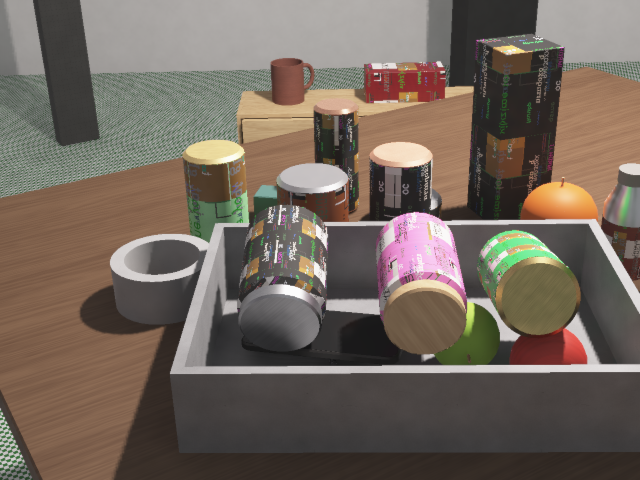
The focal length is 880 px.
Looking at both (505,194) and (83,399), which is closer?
(83,399)

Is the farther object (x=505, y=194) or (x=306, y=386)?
(x=505, y=194)

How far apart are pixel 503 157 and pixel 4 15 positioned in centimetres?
344.3

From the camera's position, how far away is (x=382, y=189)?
3.009 ft

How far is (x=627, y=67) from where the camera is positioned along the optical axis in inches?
153.54

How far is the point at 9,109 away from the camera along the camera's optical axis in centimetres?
357.3

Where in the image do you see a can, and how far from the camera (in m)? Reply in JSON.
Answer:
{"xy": [528, 284], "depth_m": 0.686}

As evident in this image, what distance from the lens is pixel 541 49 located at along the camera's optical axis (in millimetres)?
953

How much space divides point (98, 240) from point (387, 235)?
41.1cm

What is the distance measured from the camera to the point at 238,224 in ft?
2.91

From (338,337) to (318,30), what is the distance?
129.83 inches

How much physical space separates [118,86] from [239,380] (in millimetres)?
3359

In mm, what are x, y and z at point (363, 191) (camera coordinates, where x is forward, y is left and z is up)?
(1139, -56, 63)

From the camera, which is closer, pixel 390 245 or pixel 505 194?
pixel 390 245

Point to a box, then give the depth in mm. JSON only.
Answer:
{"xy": [512, 122], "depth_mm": 978}

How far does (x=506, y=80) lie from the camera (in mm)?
953

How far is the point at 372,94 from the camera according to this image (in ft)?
6.63

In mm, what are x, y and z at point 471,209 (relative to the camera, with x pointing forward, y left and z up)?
(1079, -185, 37)

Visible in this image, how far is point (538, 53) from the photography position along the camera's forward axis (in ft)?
3.12
